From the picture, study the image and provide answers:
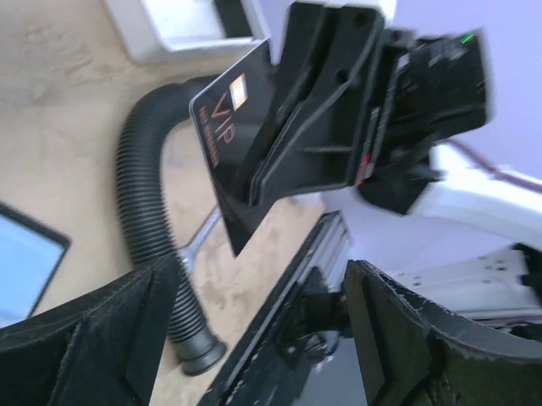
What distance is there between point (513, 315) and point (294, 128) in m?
0.731

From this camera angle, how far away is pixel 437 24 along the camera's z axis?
60.9cm

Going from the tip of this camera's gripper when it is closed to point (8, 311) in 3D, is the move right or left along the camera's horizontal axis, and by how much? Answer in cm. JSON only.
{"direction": "left", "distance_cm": 19.2}

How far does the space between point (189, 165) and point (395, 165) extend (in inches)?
10.68

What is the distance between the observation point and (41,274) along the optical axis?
29.7 centimetres

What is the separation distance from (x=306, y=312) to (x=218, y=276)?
0.649ft

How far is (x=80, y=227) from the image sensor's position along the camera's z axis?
34.0cm

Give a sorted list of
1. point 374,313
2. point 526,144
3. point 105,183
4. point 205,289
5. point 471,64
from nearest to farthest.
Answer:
1. point 374,313
2. point 471,64
3. point 105,183
4. point 205,289
5. point 526,144

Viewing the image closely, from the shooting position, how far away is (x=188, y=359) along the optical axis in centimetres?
37.5

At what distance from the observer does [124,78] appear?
41.6cm

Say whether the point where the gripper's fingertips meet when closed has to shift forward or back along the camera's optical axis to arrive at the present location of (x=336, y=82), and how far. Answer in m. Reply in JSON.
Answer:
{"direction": "forward", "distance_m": 0.041}

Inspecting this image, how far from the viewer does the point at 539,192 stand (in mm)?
341

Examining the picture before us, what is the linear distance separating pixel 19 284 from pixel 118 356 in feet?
0.805

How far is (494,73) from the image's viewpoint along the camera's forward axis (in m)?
0.602

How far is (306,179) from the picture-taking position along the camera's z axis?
0.654 feet

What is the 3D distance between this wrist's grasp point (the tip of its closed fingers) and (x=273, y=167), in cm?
4.5

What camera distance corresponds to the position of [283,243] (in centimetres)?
63.6

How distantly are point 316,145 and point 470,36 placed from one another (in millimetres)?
152

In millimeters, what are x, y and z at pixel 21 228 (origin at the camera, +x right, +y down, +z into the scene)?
(-197, 20, 290)

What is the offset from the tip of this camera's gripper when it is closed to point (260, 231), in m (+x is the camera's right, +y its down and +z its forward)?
(-0.013, 0.020, 0.434)

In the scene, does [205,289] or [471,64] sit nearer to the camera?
[471,64]

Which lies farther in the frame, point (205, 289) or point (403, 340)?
point (205, 289)

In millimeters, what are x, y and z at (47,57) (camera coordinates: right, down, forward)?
(-211, -137, 347)

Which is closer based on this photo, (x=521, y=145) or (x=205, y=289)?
(x=205, y=289)

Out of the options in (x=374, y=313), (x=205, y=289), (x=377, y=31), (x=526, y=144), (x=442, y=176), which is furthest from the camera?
(x=526, y=144)

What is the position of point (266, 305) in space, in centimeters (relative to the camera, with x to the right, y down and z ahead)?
(-0.7, 15.7, 55.8)

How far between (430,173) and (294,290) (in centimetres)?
36.1
